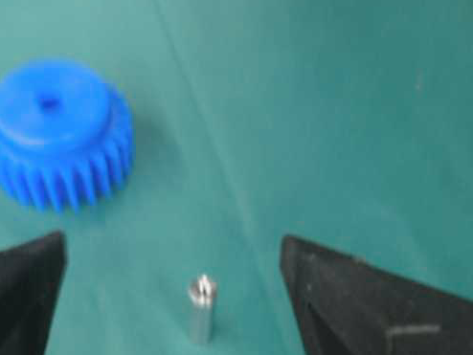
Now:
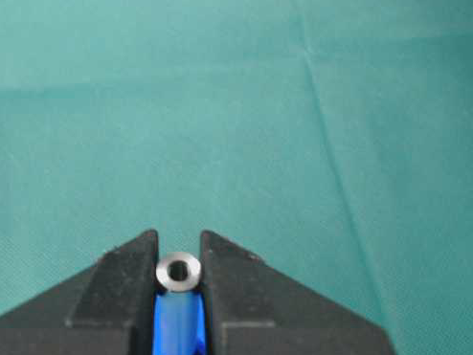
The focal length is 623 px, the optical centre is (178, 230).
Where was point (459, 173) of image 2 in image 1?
[250, 18]
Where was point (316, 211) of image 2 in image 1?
[151, 48]
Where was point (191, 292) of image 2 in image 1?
moved
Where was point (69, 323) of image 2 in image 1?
on the gripper
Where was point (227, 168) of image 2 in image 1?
[88, 29]
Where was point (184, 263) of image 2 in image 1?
moved
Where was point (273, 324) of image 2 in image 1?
on the gripper
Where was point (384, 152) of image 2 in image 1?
[199, 10]
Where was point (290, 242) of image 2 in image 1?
[133, 67]
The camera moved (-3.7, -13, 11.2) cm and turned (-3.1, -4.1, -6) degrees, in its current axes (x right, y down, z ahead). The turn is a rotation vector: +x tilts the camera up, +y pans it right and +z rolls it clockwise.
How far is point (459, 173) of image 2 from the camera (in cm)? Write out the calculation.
In image 1: (250, 18)
Lens distortion: small
Without the rotation = (250, 18) rotated by (3.1, 4.1, 6) degrees = (322, -12)
Shift in y = -12 - 173 = -185 px
Pixels from centre = -12 - 230 = -242 px
Depth = (focal length * move down - pixels from centre * move ahead) / shift = (623 * (-13) - (-242) * 11.2) / (-185) = (-8099 - (-2710.4)) / (-185) = -5388.6 / (-185) = 29.1 cm
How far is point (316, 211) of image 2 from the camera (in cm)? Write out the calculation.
In image 1: (151, 48)
Lens distortion: small
Without the rotation = (151, 48) rotated by (3.1, 4.1, 6) degrees = (217, 11)
Shift in y = 11 - 211 = -200 px
Pixels from centre = 11 - 230 = -219 px
Depth = (focal length * move down - pixels from centre * move ahead) / shift = (623 * (-13) - (-219) * 11.2) / (-200) = (-8099 - (-2452.8)) / (-200) = -5646.2 / (-200) = 28.2 cm
